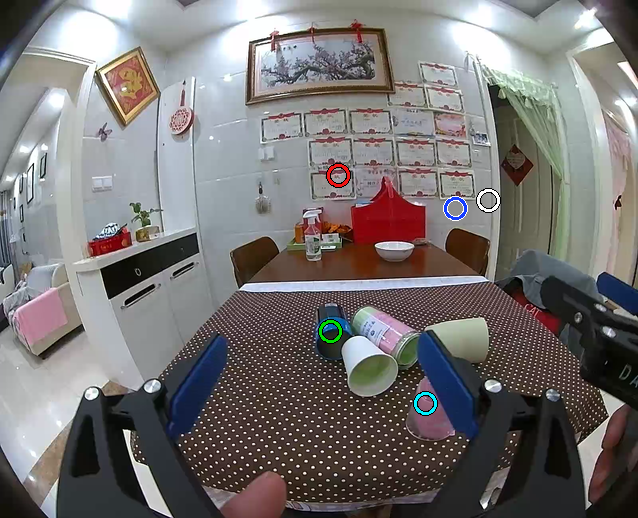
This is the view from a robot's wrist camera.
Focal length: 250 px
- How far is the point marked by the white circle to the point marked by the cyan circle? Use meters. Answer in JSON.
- {"estimate_m": 1.672}
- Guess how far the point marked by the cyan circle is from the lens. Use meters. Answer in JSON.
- {"estimate_m": 0.225}
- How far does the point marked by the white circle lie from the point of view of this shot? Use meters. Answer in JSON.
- {"estimate_m": 1.376}
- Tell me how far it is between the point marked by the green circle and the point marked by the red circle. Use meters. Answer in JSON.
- {"estimate_m": 1.246}
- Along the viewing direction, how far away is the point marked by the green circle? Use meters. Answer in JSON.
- {"estimate_m": 0.401}
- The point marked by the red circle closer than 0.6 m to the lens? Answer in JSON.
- {"estimate": false}
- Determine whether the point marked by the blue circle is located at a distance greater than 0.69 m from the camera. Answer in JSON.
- {"estimate": true}
